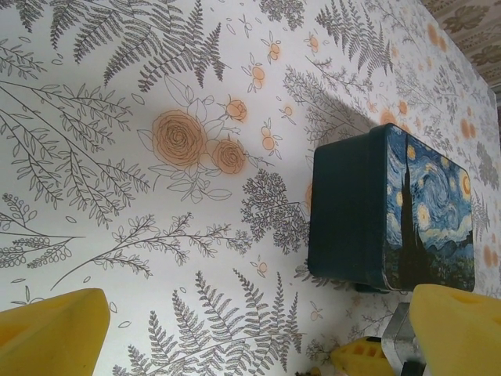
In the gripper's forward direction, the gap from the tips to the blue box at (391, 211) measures 126 mm.
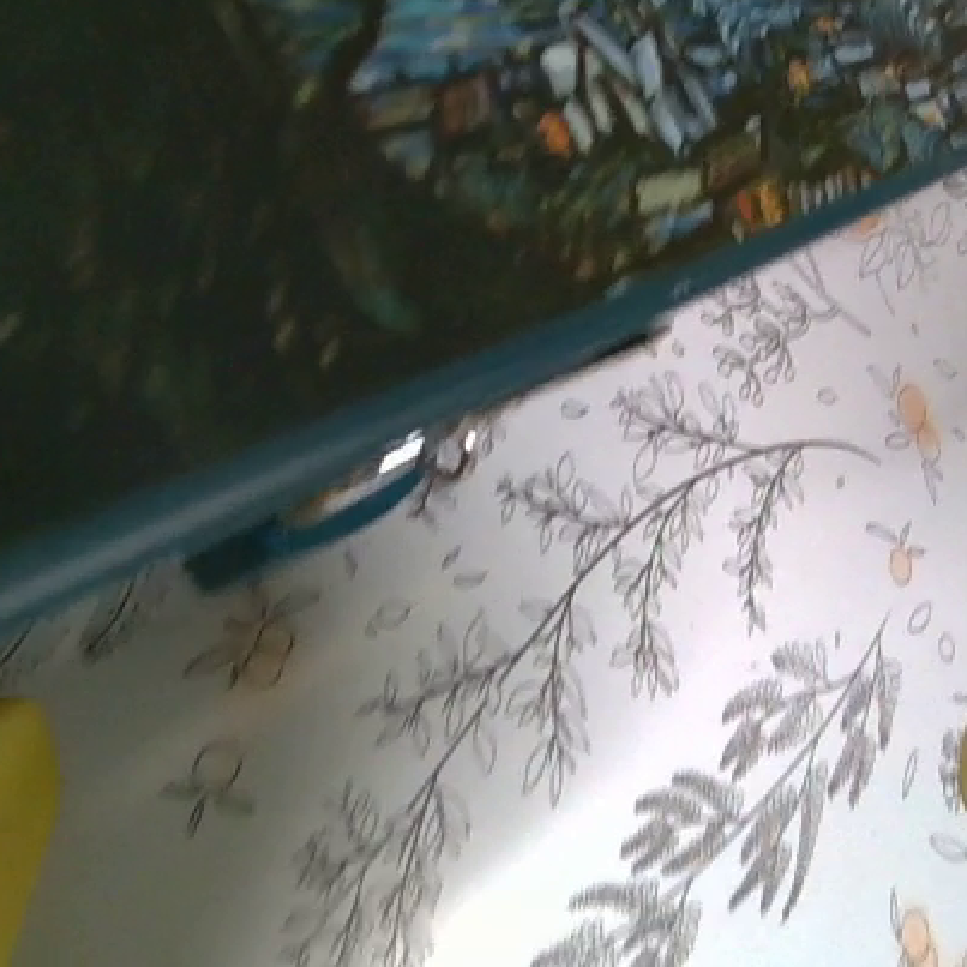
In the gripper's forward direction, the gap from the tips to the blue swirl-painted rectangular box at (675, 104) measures 8 mm.
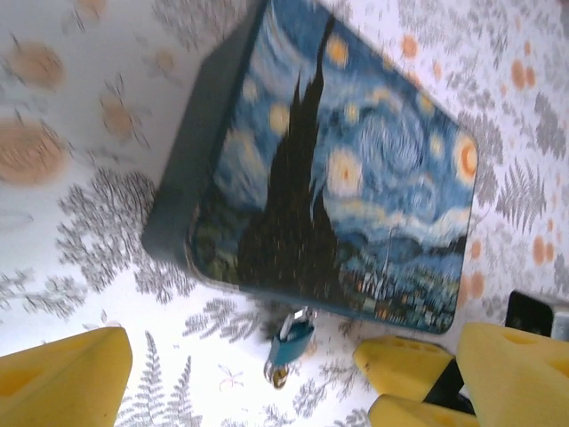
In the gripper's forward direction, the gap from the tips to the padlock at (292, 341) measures 74 mm.
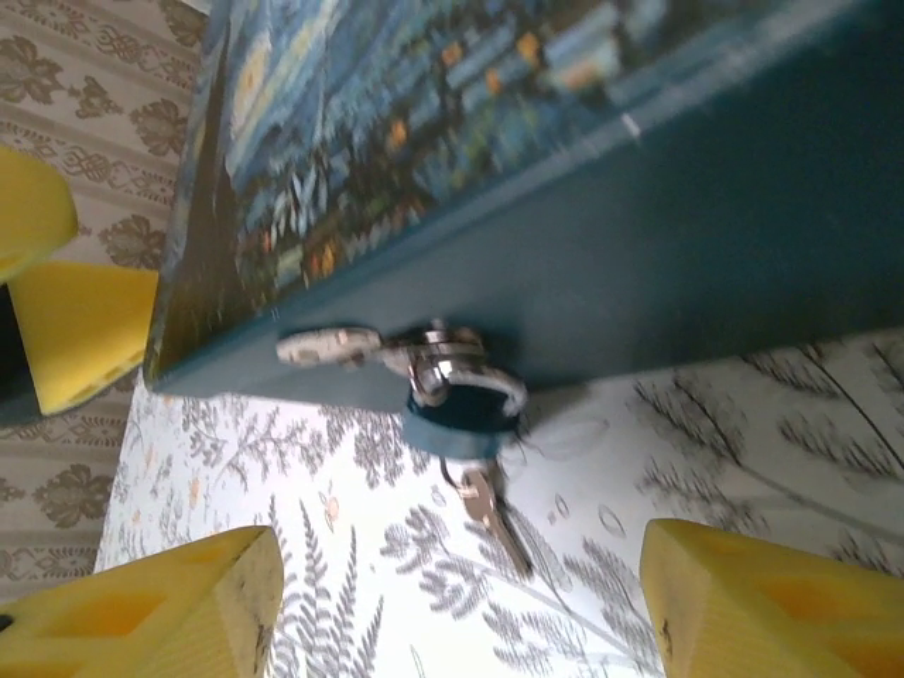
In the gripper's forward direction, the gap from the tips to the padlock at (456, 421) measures 25 mm.
